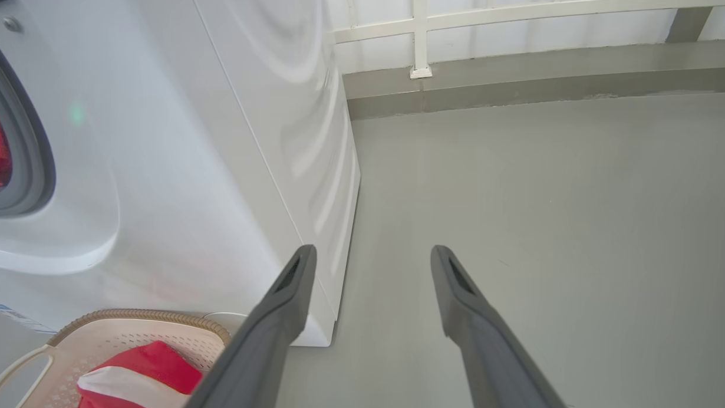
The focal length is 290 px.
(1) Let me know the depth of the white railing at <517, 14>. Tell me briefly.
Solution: Looks like 923 mm.
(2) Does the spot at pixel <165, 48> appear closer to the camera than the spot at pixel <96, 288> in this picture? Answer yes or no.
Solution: yes
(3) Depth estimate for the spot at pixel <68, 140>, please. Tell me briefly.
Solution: Close to 221 mm.
